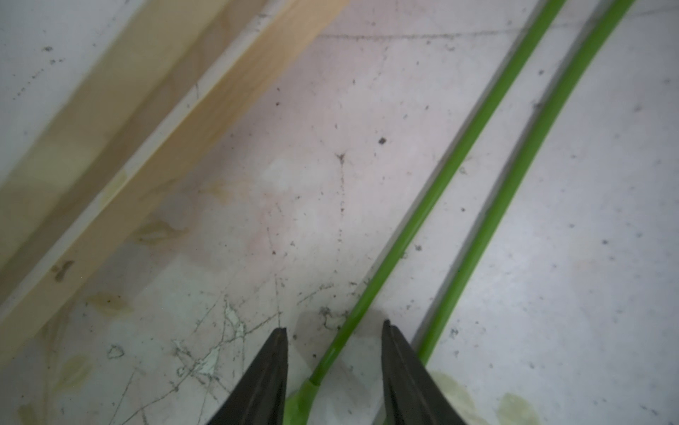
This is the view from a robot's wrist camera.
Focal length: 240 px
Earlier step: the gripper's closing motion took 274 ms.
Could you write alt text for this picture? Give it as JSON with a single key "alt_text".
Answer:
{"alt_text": "Two dark gripper fingers near long green stalks on a stained, pale surface, with a light wooden frame at the upper left."}
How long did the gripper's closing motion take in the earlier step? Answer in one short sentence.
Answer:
The gripper's closing motion took 274 ms.
What's the distance between the spot at pixel [77, 62] and the floor stems @ [413, 221]? Reply in plain English.
Answer:
Close to 6.4 inches.
For this image, is the spot at pixel [292, 352] less than 8 inches away from the camera? Yes or no?
Answer:
Yes
From the camera, how far is the spot at pixel [261, 370]? Reply in plain English.
Answer:
The depth is 2.8 inches.
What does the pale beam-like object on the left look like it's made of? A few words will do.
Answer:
Light-coloured wood
How far away from the viewer does the floor stems @ [413, 221] sit? Reply in plain English.
Answer:
Depth: 3.6 inches.
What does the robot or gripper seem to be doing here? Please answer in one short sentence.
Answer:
It seems to be reaching down to pick up one of the thin green stalks.
